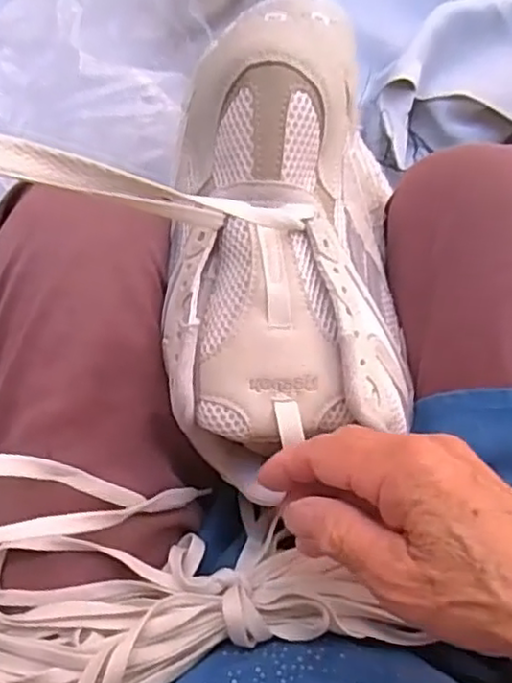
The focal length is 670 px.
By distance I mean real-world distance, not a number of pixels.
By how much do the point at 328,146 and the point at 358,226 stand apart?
44 mm

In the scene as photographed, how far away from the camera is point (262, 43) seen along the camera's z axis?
0.305 m

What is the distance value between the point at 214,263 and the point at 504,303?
0.142m

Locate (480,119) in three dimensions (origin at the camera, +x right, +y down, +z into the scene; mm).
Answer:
(262, -258, 803)

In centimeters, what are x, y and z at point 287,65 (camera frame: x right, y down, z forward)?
(1.4, -12.1, 30.3)

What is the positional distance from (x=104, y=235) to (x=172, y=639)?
0.191 m

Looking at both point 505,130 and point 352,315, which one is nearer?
point 352,315

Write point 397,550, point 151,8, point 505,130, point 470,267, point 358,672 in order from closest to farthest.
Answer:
1. point 397,550
2. point 358,672
3. point 470,267
4. point 151,8
5. point 505,130

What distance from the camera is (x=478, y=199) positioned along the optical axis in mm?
342

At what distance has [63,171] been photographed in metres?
0.167

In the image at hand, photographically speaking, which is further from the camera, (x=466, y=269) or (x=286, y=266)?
(x=466, y=269)

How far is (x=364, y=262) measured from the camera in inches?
13.72

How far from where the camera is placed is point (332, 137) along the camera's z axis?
0.328 m

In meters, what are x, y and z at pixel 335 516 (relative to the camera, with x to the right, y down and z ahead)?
(0.031, 0.068, 0.258)

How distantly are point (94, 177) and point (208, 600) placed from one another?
0.212 meters

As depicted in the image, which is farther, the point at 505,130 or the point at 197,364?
the point at 505,130

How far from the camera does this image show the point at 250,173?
0.309 meters

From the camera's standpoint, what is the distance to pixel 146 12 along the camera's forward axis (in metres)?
0.667

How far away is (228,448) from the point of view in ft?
1.113

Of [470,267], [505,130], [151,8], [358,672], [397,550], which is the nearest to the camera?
[397,550]

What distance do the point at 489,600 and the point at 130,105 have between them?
1.626 feet

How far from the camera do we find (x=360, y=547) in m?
0.243
